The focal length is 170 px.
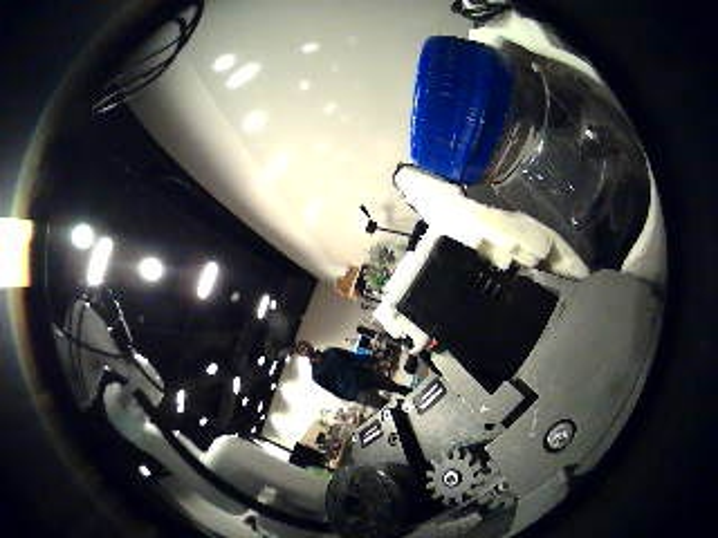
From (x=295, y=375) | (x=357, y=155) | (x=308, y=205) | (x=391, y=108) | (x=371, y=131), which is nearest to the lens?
(x=391, y=108)

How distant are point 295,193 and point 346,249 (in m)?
1.106

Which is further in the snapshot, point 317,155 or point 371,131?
point 317,155

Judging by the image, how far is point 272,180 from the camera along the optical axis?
51.87 inches

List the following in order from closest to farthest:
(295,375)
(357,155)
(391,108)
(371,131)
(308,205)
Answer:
(391,108), (371,131), (357,155), (308,205), (295,375)

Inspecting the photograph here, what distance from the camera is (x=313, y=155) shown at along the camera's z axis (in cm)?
93.3

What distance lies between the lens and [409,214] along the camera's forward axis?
3.791 ft

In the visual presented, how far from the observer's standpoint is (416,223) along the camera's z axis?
4.009 feet

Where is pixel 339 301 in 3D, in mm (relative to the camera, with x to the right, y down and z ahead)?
(-693, 1394, 6629)

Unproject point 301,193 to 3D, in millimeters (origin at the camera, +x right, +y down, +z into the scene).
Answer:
(-479, -610, 1389)

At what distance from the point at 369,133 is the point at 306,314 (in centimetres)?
685.5

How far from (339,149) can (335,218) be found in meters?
0.815

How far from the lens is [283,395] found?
16.629ft

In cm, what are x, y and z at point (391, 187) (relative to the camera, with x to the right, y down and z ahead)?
(20.0, -46.8, 98.3)

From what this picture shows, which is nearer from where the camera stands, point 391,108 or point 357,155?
point 391,108

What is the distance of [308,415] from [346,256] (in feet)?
19.164

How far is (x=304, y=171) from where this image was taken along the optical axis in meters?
1.100

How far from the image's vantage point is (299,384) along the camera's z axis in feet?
17.061

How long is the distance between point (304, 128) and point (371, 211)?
2.466 ft

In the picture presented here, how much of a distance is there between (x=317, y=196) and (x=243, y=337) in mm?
4094

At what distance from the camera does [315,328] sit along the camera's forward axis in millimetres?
6404

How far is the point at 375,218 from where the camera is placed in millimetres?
1377
